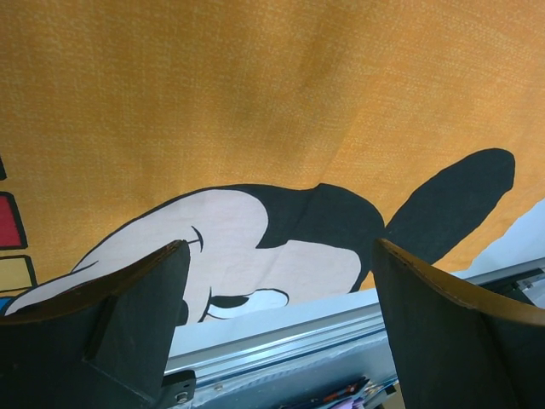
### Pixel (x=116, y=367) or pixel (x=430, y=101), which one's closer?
pixel (x=116, y=367)

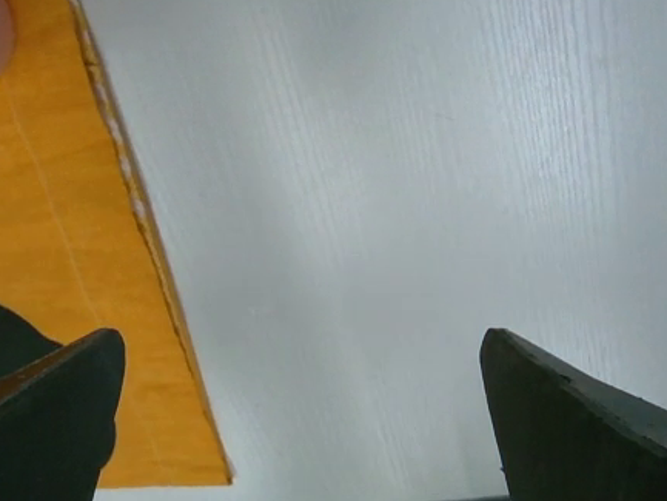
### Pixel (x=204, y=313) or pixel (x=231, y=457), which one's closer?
pixel (x=204, y=313)

